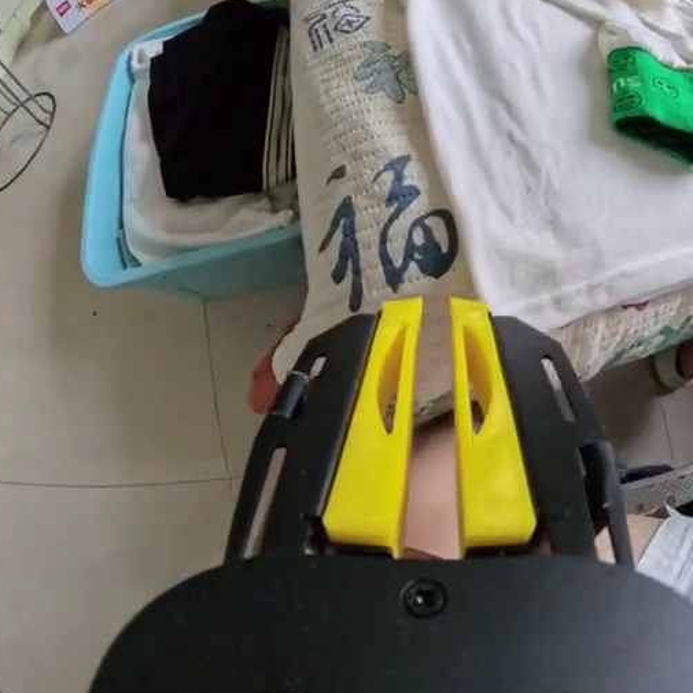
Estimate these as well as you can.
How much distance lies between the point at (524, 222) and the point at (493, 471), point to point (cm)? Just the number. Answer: 23.2
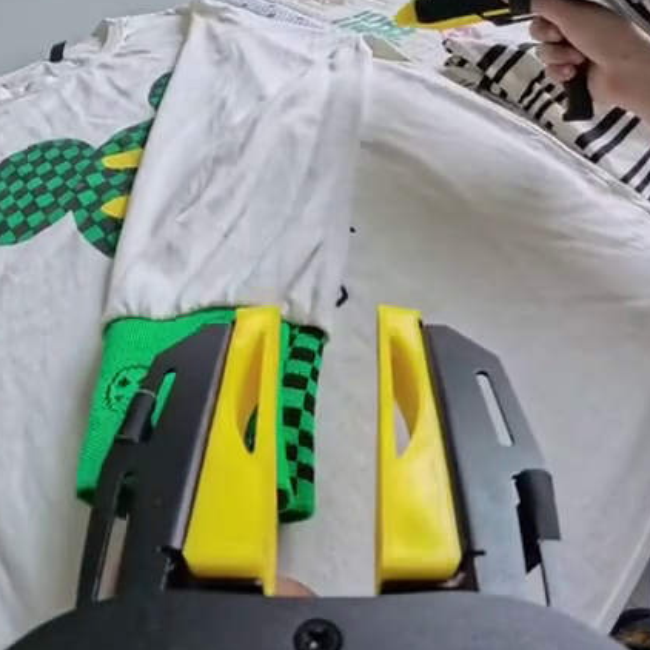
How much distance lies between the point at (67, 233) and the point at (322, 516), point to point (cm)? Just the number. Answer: 28.4
